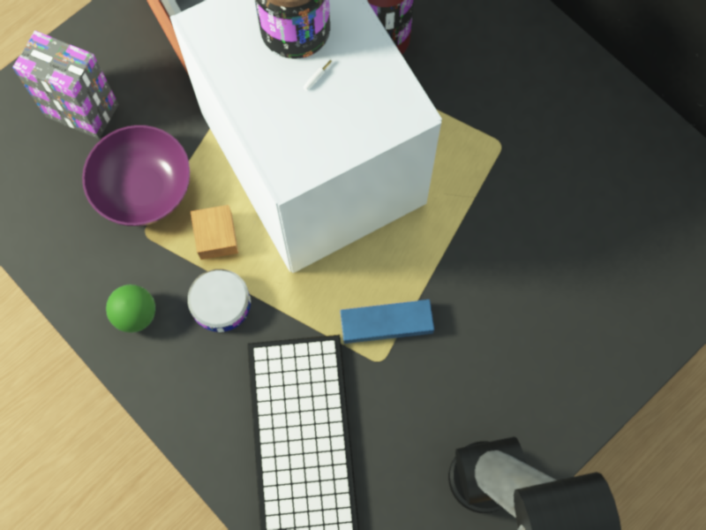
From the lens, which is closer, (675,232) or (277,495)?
(277,495)

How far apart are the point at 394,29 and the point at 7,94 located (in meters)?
0.597

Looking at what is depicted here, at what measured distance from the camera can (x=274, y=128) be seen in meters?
1.220

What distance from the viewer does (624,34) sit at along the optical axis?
1.491 metres

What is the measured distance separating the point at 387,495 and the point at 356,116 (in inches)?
20.09

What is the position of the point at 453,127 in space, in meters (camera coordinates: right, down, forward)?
(0.151, -0.206, 1.519)

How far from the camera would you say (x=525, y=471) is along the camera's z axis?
3.410 ft

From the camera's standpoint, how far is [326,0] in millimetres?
1167

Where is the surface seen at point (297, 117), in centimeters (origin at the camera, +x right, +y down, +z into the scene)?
(-6.7, -17.9, 122.4)

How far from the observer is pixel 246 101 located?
1.231 m

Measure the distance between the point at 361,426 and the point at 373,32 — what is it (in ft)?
1.728

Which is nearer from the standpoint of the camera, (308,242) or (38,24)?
(308,242)

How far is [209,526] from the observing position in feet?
6.586

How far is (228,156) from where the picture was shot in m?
1.478

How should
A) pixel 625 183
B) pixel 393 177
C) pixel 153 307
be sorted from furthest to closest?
pixel 625 183 > pixel 153 307 > pixel 393 177

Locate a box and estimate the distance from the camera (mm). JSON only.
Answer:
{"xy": [66, 84], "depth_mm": 1372}

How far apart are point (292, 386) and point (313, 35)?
477mm

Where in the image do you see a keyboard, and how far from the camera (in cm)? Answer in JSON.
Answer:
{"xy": [302, 435], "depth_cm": 136.8}

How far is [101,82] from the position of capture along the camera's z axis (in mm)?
1444
